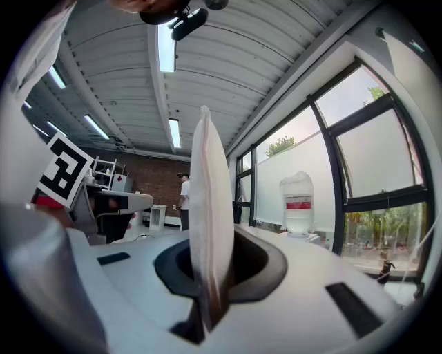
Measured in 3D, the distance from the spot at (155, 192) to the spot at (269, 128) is 397 cm.
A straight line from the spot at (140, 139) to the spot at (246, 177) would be 384 cm long.
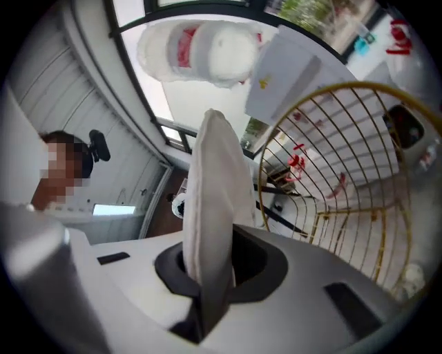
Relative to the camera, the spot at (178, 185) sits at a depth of 344 cm.
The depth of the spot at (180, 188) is 329 cm.
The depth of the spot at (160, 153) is 274 cm.
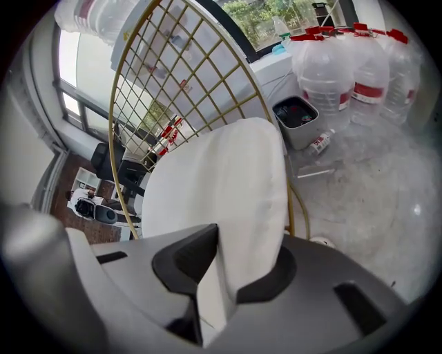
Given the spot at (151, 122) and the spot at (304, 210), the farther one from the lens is the spot at (151, 122).
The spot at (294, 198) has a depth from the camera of 45 cm.
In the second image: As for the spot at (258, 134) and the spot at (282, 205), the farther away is the spot at (258, 134).
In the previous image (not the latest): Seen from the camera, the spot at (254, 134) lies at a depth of 142 cm.
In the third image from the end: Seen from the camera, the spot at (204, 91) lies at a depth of 155 cm.
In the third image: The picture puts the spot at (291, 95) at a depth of 48 cm.
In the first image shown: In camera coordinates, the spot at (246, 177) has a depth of 287 cm.
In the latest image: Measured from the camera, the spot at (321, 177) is 40 cm away.
